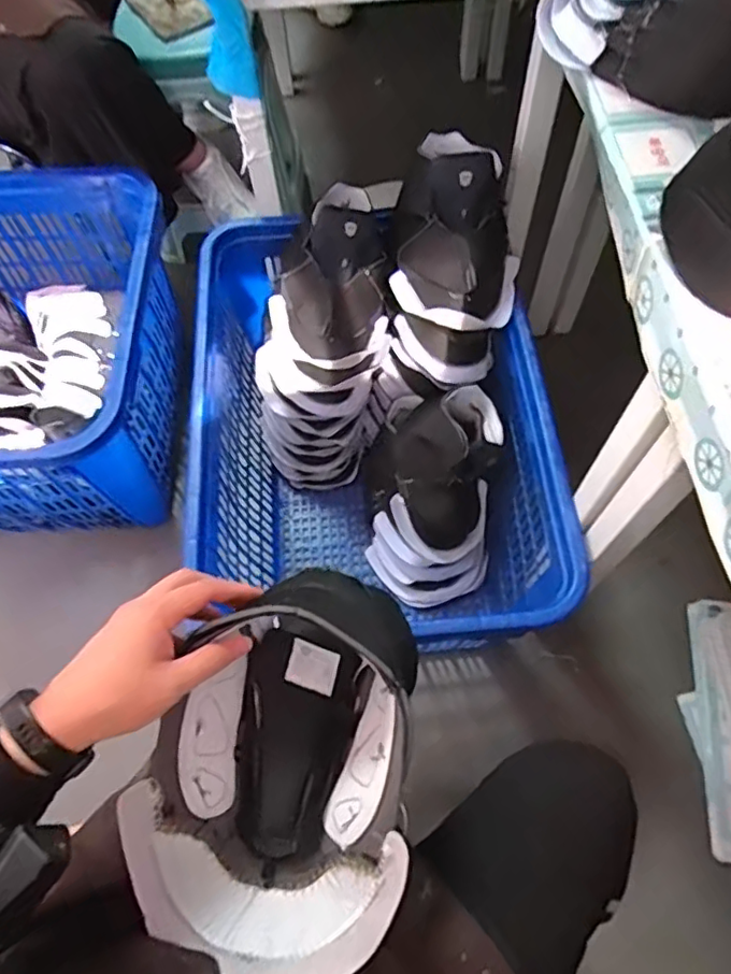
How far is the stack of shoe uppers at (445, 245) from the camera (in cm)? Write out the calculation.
Edges: (453, 131), (453, 387)
Actual size ~ 40.4 cm
Apparent size = 387 - 131 = 256 px
Focal length ~ 630 px
Distance from the camera = focal length * actual size / apparent size = 630 * 40.4 / 256 = 99.4 cm
